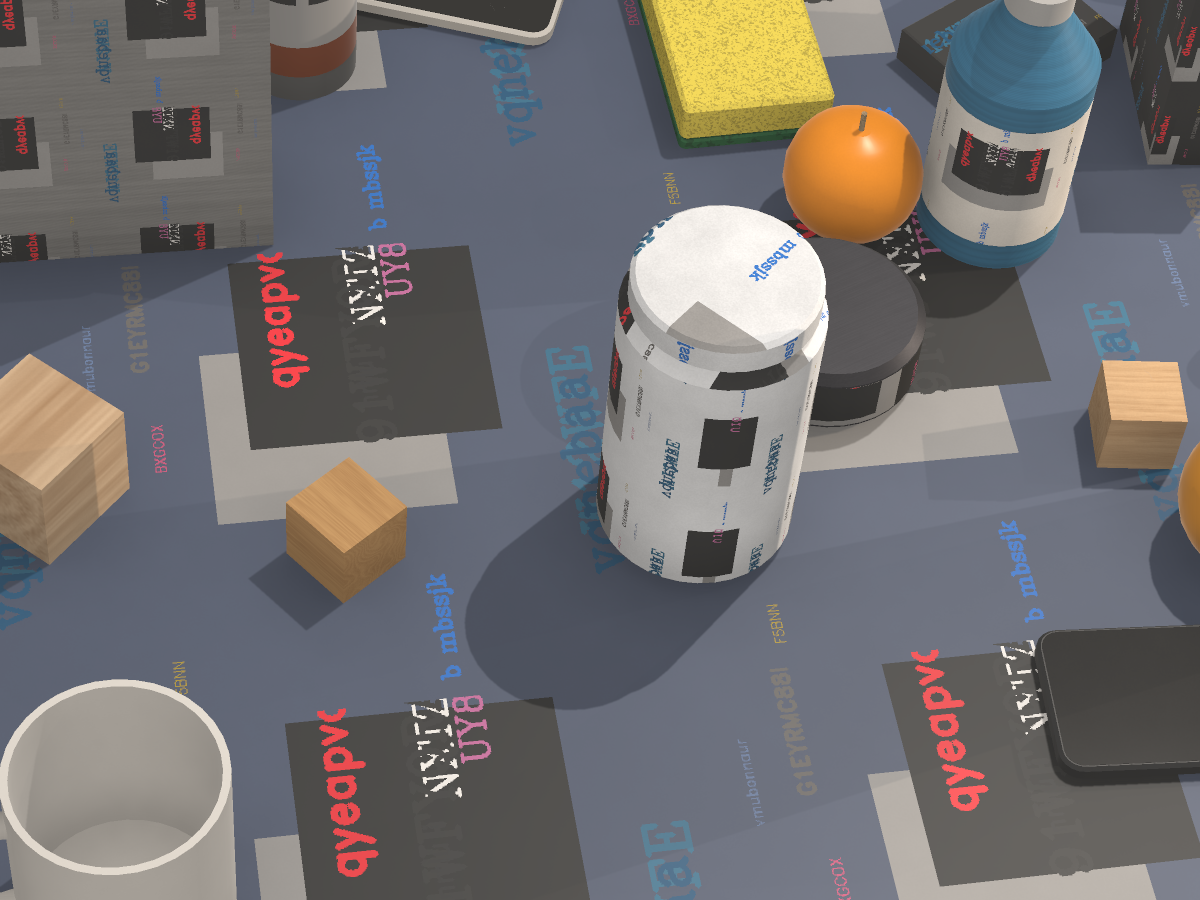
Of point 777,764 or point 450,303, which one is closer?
point 777,764

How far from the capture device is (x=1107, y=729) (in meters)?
1.29

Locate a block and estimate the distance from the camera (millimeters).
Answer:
(346, 529), 1292 millimeters

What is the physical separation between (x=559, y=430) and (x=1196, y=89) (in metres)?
0.34

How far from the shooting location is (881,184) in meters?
1.41

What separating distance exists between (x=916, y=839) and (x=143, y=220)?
0.43 m

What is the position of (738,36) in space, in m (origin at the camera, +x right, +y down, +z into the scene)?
(0.064, -0.192, 1.492)

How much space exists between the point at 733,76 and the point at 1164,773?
0.39 m

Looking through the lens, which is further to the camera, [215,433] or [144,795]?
[215,433]

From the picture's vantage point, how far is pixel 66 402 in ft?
4.27

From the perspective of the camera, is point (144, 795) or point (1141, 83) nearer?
point (144, 795)

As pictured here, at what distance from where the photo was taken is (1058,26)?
1.36 meters

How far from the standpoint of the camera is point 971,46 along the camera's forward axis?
4.520 ft

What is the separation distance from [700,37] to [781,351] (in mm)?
311

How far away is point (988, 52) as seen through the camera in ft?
4.50

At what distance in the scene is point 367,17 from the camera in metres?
1.52

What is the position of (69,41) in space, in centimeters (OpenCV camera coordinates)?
(-21.6, -16.6, 131.2)

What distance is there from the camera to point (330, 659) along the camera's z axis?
4.248 ft
